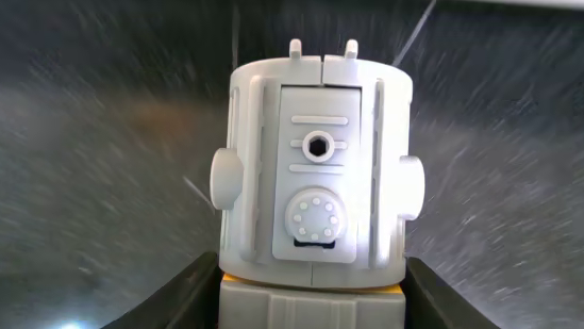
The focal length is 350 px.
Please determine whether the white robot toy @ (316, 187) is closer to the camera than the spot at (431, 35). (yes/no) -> yes
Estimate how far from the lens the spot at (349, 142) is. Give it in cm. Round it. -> 8cm.
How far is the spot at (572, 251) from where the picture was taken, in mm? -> 180mm.
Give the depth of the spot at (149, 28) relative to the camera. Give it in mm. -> It's 217mm away.
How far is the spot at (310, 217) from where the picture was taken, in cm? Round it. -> The depth is 7cm.
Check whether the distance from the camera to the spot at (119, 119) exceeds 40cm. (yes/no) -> no
